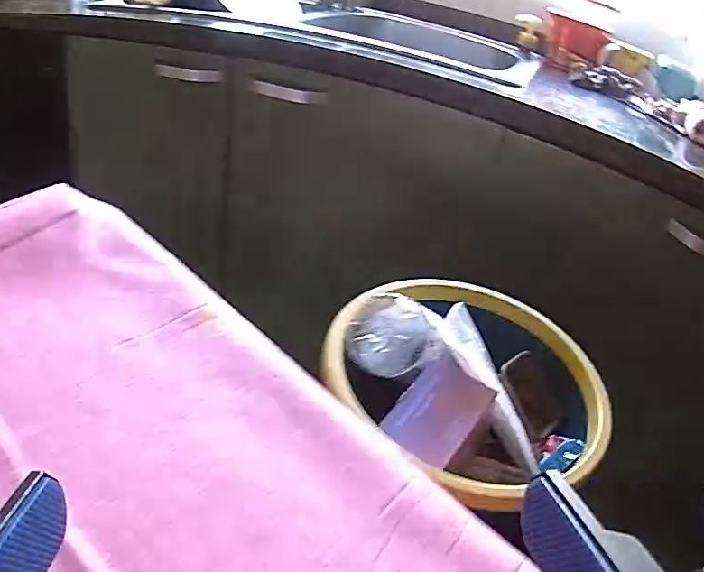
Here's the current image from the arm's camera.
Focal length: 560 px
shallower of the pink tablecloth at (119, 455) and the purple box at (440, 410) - The pink tablecloth.
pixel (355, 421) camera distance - 29.0 cm.
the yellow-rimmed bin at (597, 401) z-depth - 41.0 cm.
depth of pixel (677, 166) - 58.4 cm.
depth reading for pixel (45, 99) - 97.4 cm.
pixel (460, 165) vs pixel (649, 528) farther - Pixel (649, 528).
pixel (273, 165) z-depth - 83.5 cm.
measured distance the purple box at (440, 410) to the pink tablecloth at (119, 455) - 21.1 cm.
